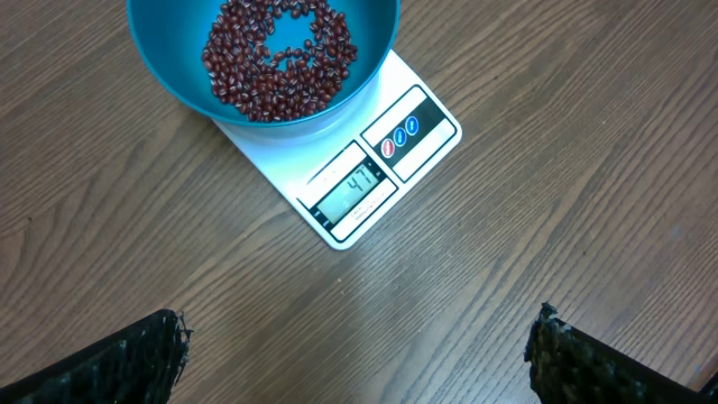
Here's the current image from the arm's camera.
Counting only the direction the gripper points, the blue bowl at [171, 23] is ahead of the jaw tips by 0.21 meters.
Depth aside, aligning with the blue bowl at [171, 23] needs a move of 0.13 meters to the left and 0.07 meters up.
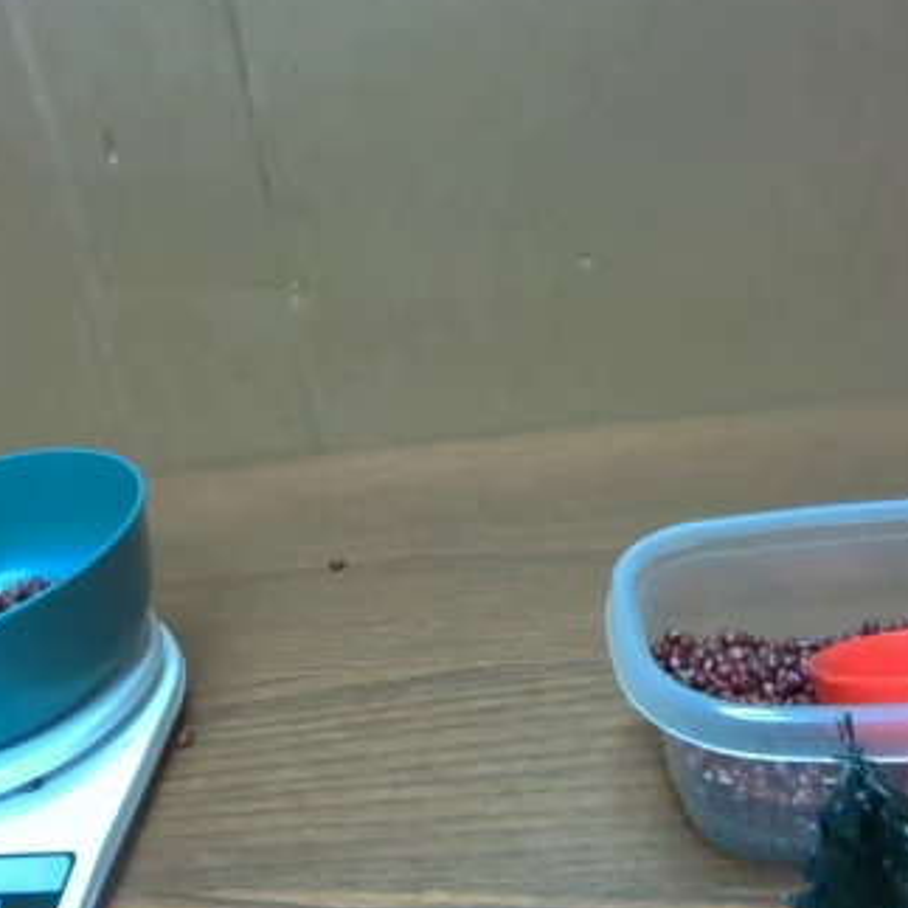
Counting only the direction the gripper points, the blue bowl at [29, 515] is ahead of the jaw tips by 0.33 meters.
